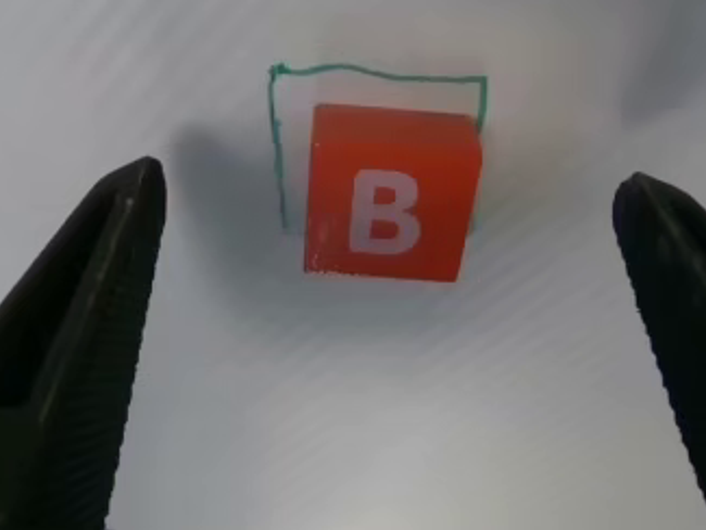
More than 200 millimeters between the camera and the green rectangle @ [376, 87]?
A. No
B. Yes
A

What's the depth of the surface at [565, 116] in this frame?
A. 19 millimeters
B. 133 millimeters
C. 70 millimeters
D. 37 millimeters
B

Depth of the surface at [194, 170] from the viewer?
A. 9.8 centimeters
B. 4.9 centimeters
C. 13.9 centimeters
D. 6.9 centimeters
C

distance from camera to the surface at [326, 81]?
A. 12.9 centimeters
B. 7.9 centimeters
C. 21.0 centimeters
A

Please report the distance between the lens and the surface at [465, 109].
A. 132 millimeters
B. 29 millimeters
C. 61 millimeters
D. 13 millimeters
A

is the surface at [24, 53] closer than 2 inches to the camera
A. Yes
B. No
B

